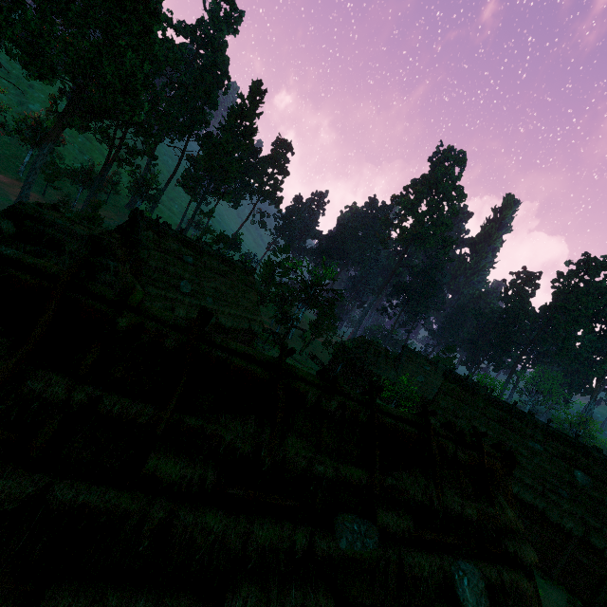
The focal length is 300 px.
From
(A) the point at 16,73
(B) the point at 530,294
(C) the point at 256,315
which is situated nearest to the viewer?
(C) the point at 256,315

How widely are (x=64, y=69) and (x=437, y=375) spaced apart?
5729 cm

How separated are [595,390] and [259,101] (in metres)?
92.0

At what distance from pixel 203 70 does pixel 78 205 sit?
30444 millimetres

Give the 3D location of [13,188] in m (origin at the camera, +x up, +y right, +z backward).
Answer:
(14.55, -36.58, -38.31)

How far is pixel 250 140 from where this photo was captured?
57906mm

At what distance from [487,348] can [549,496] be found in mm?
66990

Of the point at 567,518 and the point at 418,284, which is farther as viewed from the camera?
the point at 418,284

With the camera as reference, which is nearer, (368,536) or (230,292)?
(368,536)

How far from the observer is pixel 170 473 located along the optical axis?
4.04 m

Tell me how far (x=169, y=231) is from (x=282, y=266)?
35024 mm

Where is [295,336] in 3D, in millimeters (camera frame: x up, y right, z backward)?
(-5953, -1467, -55219)

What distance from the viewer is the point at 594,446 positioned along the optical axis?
21.1 metres

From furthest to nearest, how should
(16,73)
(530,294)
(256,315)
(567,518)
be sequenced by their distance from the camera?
1. (530,294)
2. (16,73)
3. (256,315)
4. (567,518)

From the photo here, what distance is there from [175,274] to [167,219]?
53.5 metres

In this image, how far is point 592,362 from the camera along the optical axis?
74250 mm

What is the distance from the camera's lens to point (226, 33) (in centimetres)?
5544

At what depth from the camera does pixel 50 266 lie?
4.61 m

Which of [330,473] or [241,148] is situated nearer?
[330,473]

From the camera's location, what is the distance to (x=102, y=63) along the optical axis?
30344mm

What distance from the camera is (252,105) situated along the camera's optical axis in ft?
187

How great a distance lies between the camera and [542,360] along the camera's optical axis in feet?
245

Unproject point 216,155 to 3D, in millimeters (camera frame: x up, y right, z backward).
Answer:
(26837, -15691, -54875)
